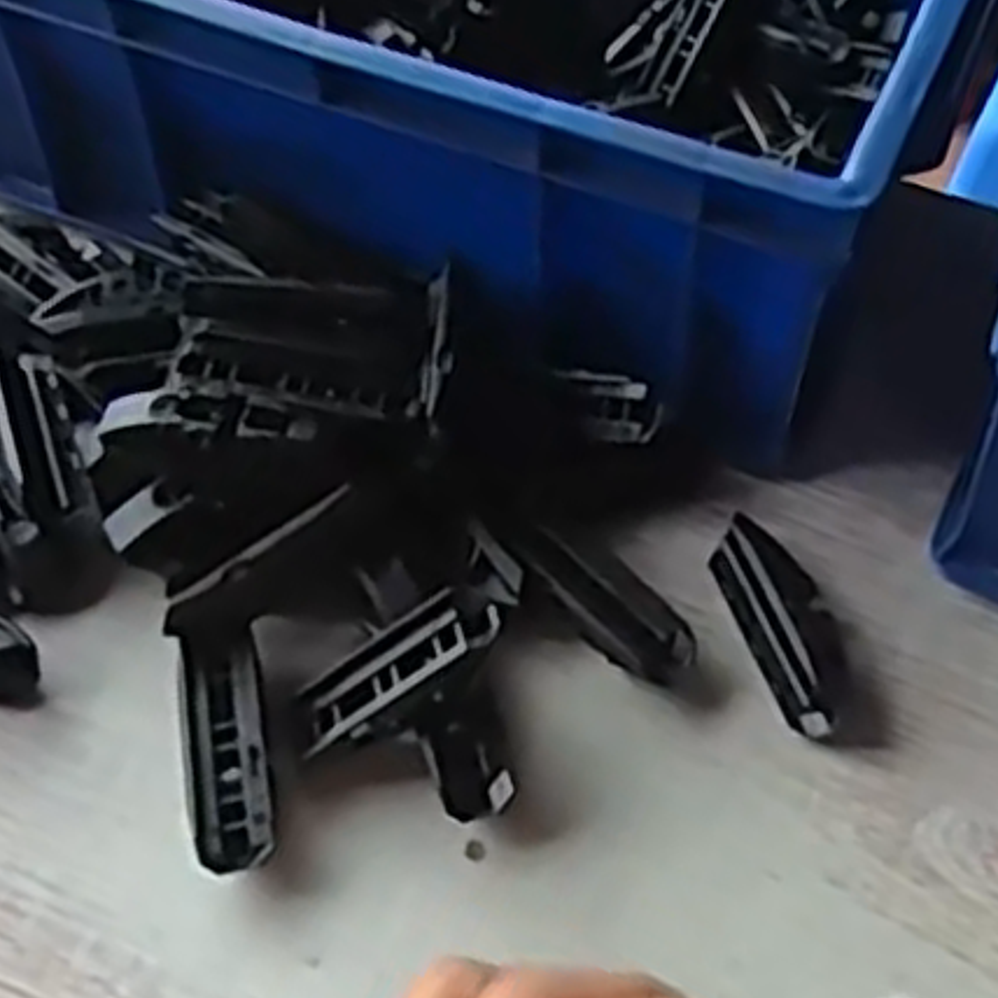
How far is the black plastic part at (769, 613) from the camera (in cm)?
44.0
